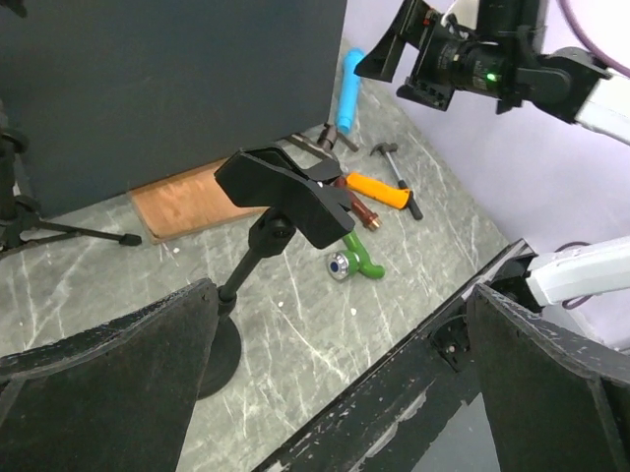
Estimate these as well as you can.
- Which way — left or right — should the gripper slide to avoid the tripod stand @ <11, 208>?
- right
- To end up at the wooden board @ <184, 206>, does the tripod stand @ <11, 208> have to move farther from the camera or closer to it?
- farther
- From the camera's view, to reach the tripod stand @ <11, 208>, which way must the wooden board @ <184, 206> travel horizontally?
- left
